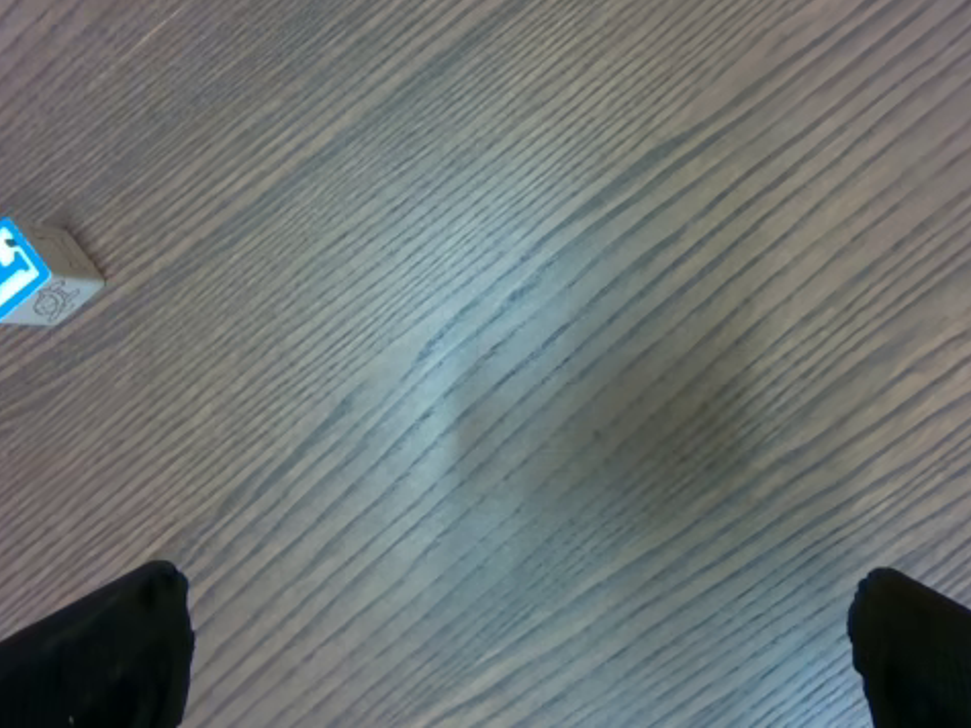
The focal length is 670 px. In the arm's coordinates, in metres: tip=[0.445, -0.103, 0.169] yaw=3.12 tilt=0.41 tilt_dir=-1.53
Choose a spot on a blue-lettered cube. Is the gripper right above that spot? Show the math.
Blue-lettered cube: at (25, 270)
Where the gripper would land: (549, 435)
Offset right in the image ~ -0.198 m
Offset up in the image ~ 0.064 m
Image right, in the arm's axes = (cos(yaw), sin(yaw)) = (cos(3.12), sin(3.12)) = (-1.000, 0.022)
Image up, in the arm's axes = (-sin(yaw), cos(yaw)) = (-0.022, -1.000)
Move = offset right * image right + offset up * image up = -0.198 * (-1.000, 0.022) + 0.064 * (-0.022, -1.000) = (0.197, -0.068) m
Goal = tip + move = (0.445, -0.103) + (0.197, -0.068) = (0.642, -0.171) m
Length of the move = sqrt(0.197**2 + (-0.068)**2) = 0.208 m
Lined up (within 0.02 m)? 0.208 >= 0.02, so no
